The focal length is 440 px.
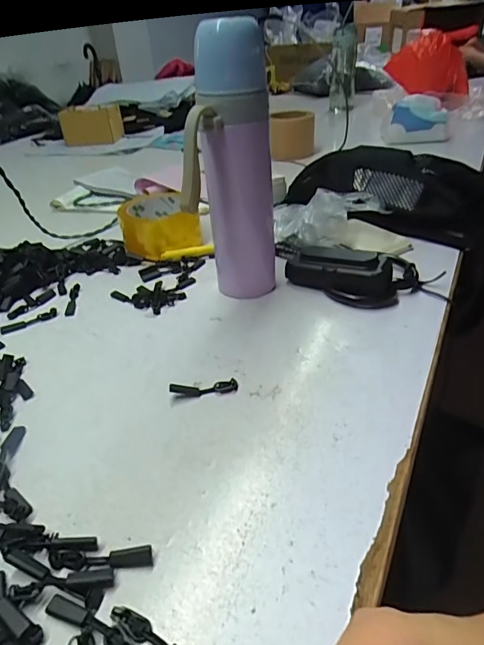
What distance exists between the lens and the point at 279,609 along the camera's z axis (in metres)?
0.22

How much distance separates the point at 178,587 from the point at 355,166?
21.29 inches

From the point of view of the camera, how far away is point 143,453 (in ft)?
1.02

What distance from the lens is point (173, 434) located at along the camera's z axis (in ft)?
1.05

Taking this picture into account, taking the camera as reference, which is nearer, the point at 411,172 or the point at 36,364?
the point at 36,364

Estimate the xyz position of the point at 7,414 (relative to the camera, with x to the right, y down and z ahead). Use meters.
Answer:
(-0.184, 0.072, 0.343)

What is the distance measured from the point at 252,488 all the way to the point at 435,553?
1.718 ft

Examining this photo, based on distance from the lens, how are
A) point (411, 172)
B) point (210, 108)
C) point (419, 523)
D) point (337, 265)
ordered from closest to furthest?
point (210, 108) < point (337, 265) < point (411, 172) < point (419, 523)

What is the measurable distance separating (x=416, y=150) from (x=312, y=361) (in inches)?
29.45

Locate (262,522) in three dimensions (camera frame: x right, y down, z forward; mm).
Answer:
(12, 120, 261)

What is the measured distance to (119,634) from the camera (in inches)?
8.36

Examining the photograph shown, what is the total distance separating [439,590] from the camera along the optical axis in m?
0.66

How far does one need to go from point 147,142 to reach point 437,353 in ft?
3.13

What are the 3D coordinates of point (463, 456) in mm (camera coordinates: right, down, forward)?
(298, 181, 589)

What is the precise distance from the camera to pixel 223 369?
1.231ft

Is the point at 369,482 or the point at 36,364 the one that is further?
the point at 36,364

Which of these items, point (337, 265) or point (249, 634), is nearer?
point (249, 634)

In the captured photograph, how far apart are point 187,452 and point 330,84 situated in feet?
4.32

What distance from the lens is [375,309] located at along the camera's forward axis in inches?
16.94

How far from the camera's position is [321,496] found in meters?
0.27

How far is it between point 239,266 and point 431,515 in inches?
18.58

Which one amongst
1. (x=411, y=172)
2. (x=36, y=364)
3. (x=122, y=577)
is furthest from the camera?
(x=411, y=172)

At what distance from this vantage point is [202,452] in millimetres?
307
